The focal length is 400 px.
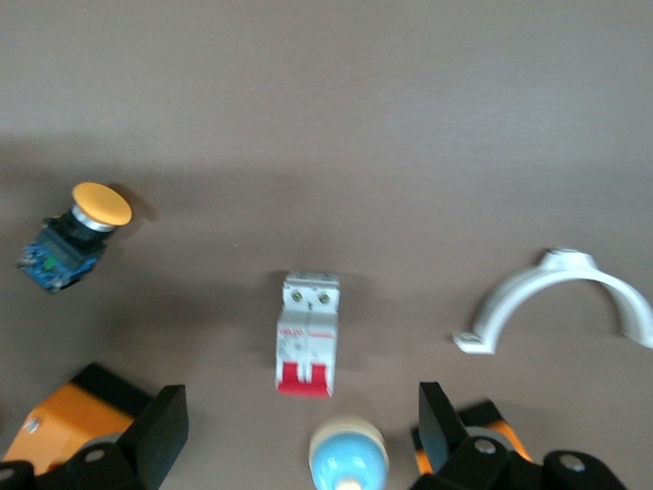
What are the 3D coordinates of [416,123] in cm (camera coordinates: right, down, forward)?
(6.0, -8.4, 26.9)

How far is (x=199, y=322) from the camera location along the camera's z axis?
30.6 cm

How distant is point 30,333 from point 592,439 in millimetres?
462

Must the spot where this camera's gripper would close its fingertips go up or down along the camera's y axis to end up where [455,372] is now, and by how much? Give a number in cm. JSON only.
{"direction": "down", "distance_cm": 3.9}

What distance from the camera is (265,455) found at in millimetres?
331

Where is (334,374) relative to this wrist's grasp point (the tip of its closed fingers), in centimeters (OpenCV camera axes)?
(1.5, 4.1, 14.8)

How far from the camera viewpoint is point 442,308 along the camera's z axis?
0.974 feet

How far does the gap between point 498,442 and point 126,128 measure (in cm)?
28.9

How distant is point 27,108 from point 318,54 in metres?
0.21

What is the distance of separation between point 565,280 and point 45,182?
1.277 ft

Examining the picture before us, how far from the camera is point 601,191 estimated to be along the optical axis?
274 mm

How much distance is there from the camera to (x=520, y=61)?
0.26 m

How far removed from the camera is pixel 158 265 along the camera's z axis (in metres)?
0.30

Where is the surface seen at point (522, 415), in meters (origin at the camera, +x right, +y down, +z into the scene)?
(0.156, 0.136, 0.315)

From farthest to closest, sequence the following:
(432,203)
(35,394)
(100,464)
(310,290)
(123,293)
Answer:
1. (35,394)
2. (123,293)
3. (432,203)
4. (310,290)
5. (100,464)

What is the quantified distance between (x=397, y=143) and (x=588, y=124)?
0.424 ft

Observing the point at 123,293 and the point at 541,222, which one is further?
the point at 123,293

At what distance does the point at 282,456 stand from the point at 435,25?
1.140 ft

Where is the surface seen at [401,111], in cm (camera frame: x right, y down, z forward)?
(4.9, -9.1, 26.7)

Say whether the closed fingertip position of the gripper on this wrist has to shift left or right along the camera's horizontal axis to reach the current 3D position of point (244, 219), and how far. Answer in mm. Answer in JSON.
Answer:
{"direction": "left", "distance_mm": 51}

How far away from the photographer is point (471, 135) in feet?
0.88

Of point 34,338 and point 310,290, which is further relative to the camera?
point 34,338

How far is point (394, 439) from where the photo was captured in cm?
32.3

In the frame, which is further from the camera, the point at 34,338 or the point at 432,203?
the point at 34,338

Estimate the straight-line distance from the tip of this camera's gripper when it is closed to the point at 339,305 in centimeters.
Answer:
13.8

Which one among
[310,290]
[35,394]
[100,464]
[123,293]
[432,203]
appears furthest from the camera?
[35,394]

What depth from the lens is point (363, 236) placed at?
0.942 ft
